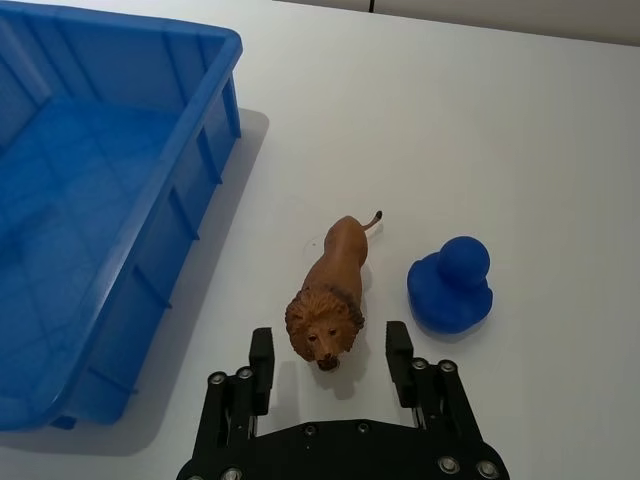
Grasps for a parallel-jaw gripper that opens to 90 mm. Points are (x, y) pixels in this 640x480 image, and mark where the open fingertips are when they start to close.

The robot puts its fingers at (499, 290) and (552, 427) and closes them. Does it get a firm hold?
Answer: No

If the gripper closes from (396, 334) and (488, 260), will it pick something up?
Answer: Yes

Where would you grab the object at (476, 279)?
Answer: [[392, 260], [501, 333]]

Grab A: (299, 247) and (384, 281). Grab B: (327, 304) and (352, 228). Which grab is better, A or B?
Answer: A

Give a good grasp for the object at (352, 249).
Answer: [[288, 276], [382, 308]]

